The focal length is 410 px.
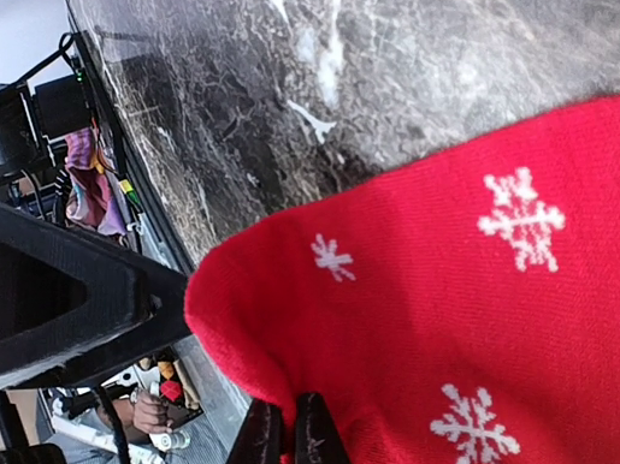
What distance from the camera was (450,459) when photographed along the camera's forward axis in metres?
0.078

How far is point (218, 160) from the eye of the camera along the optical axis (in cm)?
15.7

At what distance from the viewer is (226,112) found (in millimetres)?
133

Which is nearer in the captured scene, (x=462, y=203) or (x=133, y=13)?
(x=462, y=203)

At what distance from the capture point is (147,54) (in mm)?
188

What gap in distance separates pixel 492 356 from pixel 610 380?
0.074 feet

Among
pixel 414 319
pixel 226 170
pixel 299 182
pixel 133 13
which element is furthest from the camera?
pixel 133 13

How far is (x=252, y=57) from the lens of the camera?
4.18 inches

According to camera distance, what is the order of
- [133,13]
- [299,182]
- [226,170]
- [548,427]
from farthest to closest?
[133,13] → [226,170] → [299,182] → [548,427]

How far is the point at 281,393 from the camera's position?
8.4 cm

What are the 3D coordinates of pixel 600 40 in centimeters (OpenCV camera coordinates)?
(3.6, -2.3, 3.8)

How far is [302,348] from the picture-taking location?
3.74 inches

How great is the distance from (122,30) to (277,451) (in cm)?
25.0

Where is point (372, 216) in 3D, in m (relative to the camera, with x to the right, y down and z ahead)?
(0.012, -0.003, 0.082)

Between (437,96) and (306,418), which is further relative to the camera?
(306,418)

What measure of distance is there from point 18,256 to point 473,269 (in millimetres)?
136

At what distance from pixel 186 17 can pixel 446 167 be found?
0.384ft

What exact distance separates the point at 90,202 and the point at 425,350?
0.639m

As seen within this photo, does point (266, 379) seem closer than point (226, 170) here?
Yes

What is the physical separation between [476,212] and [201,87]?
11.7 cm

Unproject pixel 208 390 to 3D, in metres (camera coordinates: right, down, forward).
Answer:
(-0.120, 0.192, 0.465)

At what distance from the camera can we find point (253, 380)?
8.3 centimetres

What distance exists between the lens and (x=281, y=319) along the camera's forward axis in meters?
0.094
